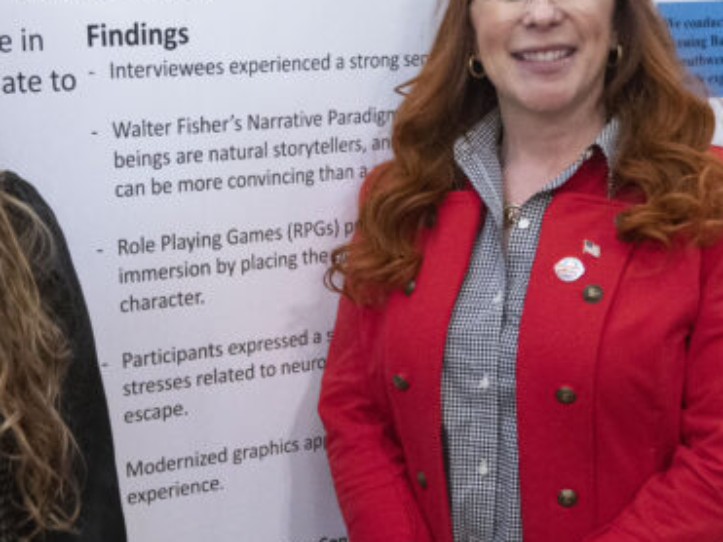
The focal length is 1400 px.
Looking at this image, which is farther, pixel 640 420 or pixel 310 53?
pixel 310 53

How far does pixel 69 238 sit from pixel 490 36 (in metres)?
0.58

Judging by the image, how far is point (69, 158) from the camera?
5.82 ft

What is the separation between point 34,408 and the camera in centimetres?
133

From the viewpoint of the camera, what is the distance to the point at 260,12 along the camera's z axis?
6.29ft

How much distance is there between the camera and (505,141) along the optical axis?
72.3 inches

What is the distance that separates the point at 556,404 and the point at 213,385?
0.51 m

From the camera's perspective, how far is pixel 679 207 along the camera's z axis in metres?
1.64

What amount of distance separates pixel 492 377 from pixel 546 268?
0.46 feet

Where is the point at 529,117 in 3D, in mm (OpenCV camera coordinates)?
(201, -185, 1789)

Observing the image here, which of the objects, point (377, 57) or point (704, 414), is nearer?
point (704, 414)

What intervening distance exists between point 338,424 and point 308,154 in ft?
1.30

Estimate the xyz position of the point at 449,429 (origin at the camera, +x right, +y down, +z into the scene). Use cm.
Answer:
(10, 19, 171)

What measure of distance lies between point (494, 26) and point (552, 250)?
29cm

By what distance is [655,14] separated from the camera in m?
1.80

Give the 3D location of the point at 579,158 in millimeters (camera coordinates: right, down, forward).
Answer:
(254, -130, 1733)

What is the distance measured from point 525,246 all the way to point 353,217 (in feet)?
1.27

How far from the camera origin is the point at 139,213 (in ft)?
6.02

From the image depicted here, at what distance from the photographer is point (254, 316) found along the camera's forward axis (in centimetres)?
195

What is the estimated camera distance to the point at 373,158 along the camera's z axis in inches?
80.6

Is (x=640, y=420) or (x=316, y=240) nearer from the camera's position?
(x=640, y=420)
